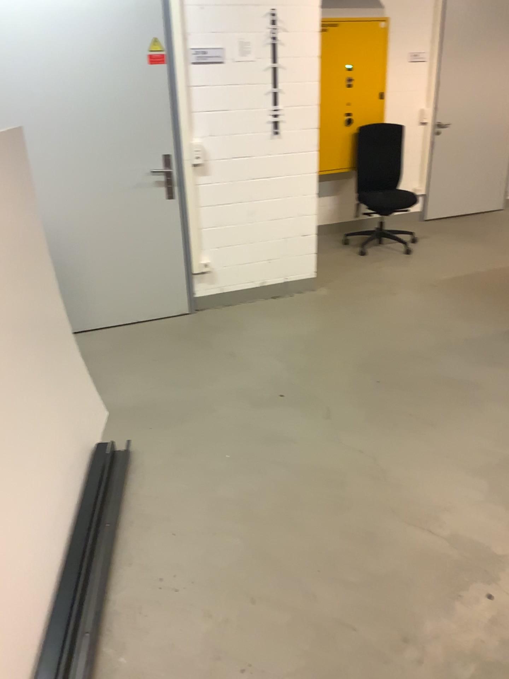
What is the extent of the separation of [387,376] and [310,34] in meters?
2.28

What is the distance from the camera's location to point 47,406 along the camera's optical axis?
7.19 feet

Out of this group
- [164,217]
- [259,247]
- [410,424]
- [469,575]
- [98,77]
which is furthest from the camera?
[259,247]

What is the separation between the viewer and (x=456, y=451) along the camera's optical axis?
8.12 feet

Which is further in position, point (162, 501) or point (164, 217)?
point (164, 217)

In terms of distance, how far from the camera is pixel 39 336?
2.25 m

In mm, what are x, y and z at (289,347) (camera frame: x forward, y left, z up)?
(3484, -221, -95)

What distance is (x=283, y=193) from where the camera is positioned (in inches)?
158

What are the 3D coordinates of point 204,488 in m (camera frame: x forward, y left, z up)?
(2.32, 0.20, -0.64)

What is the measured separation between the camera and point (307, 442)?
2582mm

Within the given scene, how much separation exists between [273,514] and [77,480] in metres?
0.79

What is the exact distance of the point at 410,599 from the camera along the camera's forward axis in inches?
70.2

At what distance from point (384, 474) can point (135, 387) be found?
144 cm

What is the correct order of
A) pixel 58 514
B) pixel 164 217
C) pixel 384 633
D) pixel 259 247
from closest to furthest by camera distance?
1. pixel 384 633
2. pixel 58 514
3. pixel 164 217
4. pixel 259 247

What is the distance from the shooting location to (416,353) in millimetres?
3361

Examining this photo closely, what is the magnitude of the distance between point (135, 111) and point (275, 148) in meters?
0.98

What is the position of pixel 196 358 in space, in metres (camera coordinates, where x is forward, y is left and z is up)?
(3.40, 0.35, -0.16)

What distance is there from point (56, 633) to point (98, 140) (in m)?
2.73

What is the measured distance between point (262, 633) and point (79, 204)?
9.00 feet

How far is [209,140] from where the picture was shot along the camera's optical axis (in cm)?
368

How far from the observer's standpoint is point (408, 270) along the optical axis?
15.7 ft

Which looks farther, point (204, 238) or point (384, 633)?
point (204, 238)

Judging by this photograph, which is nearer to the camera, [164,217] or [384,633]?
[384,633]
